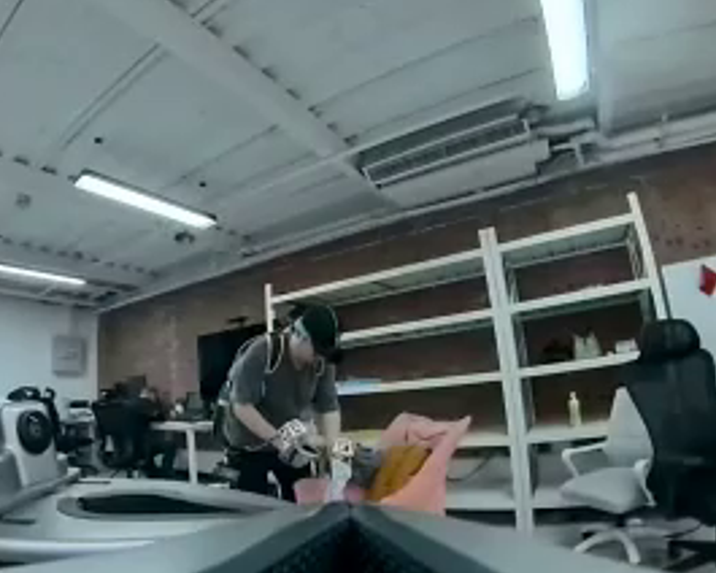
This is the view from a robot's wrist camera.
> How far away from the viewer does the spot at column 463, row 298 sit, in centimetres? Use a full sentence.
In this image, the depth of the spot at column 463, row 298 is roughly 302.2 centimetres.
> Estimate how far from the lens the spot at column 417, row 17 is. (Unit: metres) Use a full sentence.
The distance between the lens and the spot at column 417, row 17 is 1.772 metres.
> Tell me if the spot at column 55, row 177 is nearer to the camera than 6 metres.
yes
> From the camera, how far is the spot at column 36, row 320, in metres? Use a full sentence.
The depth of the spot at column 36, row 320 is 4.367 metres.
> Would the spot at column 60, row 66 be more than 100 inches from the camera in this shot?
no
